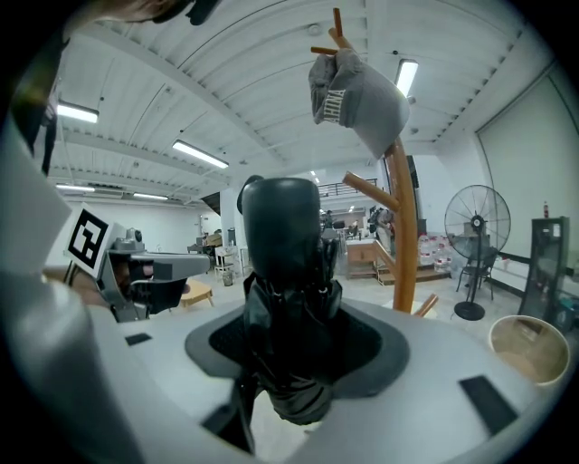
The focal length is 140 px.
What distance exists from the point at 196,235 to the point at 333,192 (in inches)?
273.83

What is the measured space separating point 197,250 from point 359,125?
4914 mm

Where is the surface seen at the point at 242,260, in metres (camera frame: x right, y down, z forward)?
(-1.456, 0.836, 3.465)

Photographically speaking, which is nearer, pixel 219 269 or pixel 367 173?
pixel 219 269

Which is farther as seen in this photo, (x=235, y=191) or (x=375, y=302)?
(x=235, y=191)

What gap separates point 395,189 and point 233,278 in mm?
3689

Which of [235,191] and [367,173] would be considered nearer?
[235,191]

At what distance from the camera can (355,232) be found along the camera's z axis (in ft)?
15.842

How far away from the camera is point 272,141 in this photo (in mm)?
2366

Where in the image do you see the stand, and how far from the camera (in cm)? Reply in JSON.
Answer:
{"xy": [403, 236], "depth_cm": 16.5}

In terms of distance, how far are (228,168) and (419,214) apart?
6.050 metres

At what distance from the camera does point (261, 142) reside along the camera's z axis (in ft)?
7.266

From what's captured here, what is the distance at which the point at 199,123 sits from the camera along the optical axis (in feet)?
4.920

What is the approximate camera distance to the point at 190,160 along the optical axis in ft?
8.037

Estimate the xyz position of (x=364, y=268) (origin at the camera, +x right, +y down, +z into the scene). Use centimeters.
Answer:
(146.6, 84.4, 269.2)

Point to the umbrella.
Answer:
[284, 271]

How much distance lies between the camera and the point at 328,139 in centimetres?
242.5

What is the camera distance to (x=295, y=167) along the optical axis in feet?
10.288

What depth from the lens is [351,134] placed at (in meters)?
2.250
